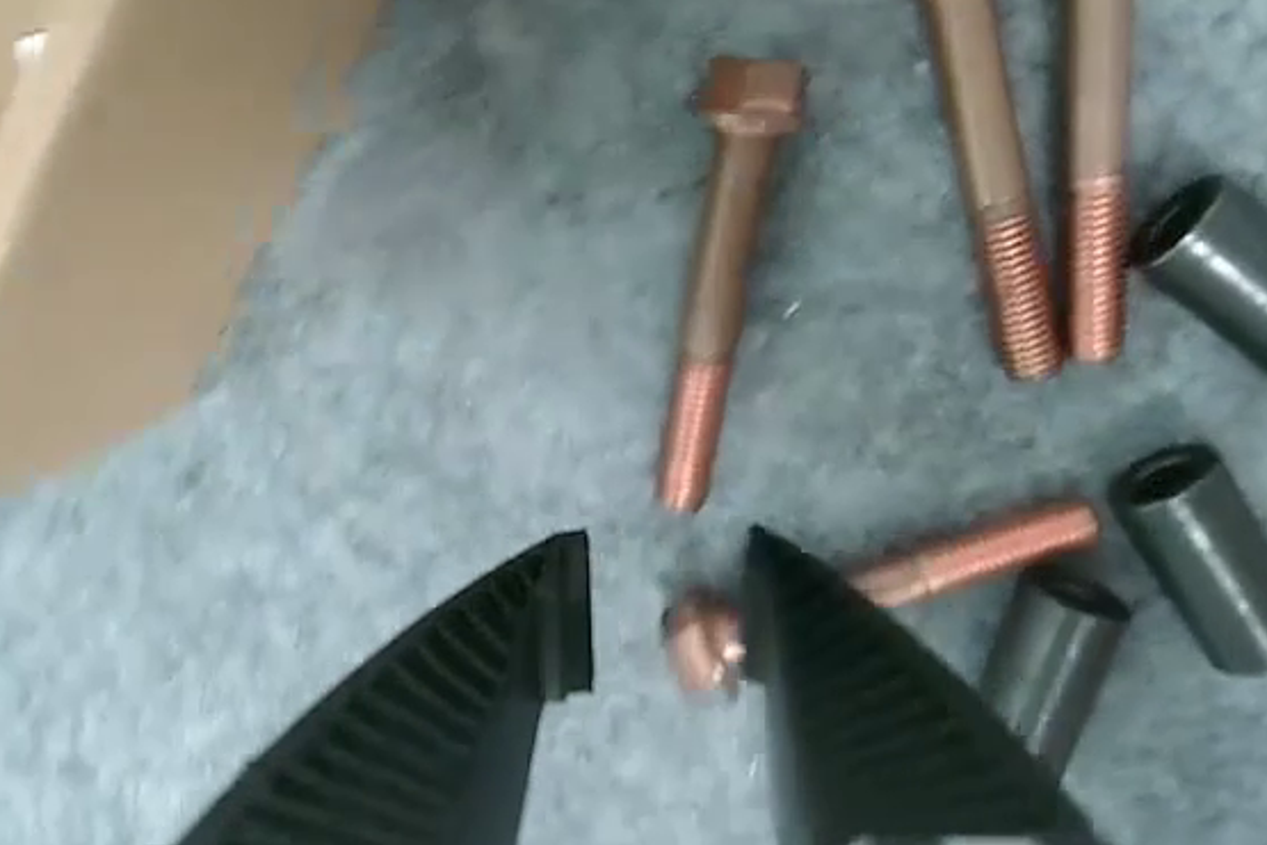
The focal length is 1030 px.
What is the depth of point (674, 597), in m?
0.188
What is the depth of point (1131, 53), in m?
0.152
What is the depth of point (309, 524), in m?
0.194
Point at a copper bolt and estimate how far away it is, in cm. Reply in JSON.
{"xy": [754, 97], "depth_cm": 15.2}
